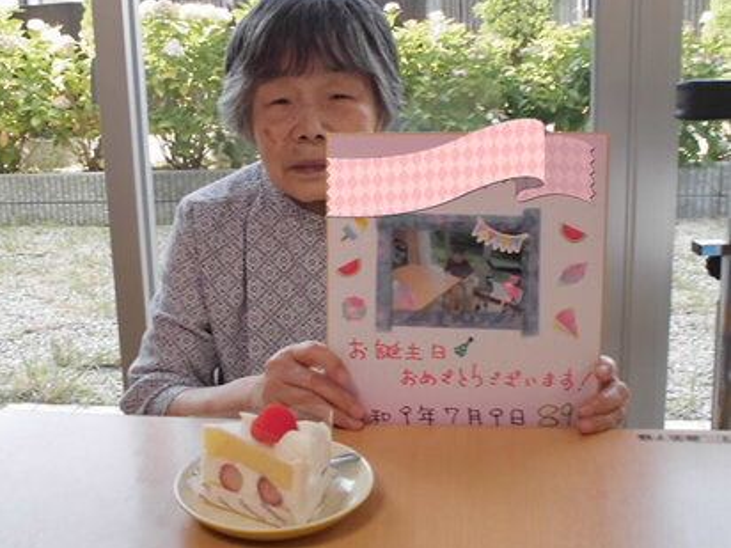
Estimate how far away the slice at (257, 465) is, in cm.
63.5
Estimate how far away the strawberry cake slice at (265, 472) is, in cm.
63.5
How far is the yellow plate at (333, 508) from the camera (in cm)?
63.8
